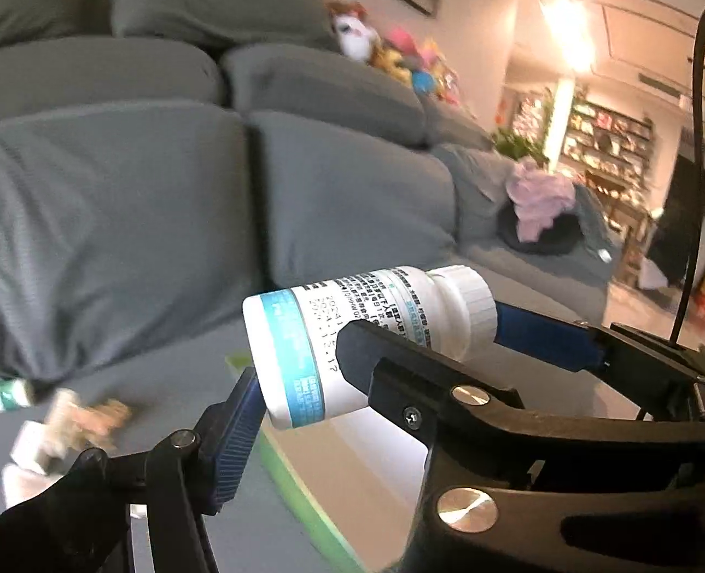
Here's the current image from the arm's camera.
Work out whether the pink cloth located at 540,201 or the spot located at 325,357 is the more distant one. The pink cloth
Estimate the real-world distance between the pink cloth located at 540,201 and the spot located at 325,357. 1289 mm
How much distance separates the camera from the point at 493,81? 1435 mm
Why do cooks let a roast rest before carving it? Resting helps the meat keep more of its juices when it's sliced.
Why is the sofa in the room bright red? The sofa isn't red; it's dark grey.
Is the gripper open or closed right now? Partly open, closed around a bottle
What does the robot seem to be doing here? Picking up or moving a bottle, perhaps to a box
